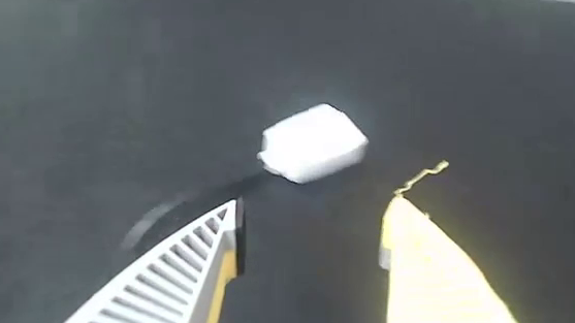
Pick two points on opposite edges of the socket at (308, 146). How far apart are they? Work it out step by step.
Physical span ≈ 6.2 cm
Edges: (263, 166), (355, 126)
Span in the image = sqrt((355 - 263)^2 + (166 - 126)^2) = 100 px
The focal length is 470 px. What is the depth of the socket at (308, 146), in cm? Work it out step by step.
Distance = focal length * physical span / span in the image = 470 * 6.2 / 100 = 29.1 cm
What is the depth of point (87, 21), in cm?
36.1
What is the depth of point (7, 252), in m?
0.24
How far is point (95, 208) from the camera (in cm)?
25.7
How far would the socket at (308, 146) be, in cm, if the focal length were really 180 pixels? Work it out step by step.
Distance = focal length * physical span / span in the image = 180 * 6.2 / 100 = 11.2 cm
